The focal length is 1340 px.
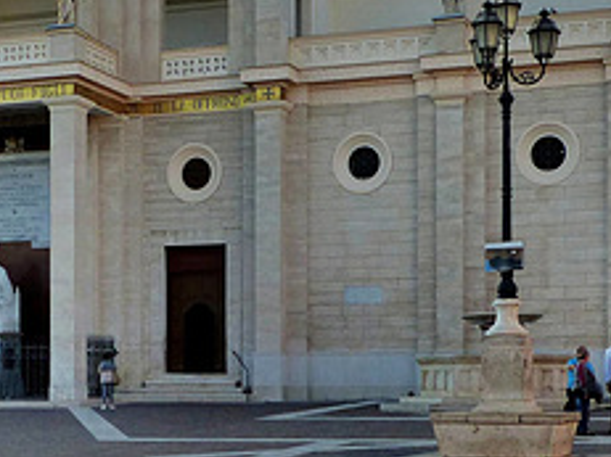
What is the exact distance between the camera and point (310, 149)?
109 feet

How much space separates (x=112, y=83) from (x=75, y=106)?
63.6 inches

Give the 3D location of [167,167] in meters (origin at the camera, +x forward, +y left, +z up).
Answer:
(34.06, 3.51, 1.56)

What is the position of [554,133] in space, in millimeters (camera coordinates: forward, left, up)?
(31540, -5810, 2238)

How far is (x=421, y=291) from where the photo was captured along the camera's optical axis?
3203 centimetres

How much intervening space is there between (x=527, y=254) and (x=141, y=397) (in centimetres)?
982

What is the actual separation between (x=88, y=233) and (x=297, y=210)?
17.1 feet

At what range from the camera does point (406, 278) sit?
32340 millimetres

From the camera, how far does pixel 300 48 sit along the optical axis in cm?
3319

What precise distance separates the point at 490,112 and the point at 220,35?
8.72 m

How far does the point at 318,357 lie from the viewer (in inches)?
1289

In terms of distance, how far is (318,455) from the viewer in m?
17.1

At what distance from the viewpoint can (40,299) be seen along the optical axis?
3483 centimetres

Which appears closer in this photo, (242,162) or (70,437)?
(70,437)

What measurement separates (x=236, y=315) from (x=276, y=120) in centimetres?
496

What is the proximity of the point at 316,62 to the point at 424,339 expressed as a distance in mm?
7274

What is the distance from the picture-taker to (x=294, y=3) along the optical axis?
1371 inches

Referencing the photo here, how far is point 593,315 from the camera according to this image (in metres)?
31.0

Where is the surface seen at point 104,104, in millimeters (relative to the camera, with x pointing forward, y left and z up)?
(32899, 4968, 3072)

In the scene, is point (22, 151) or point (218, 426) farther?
point (22, 151)
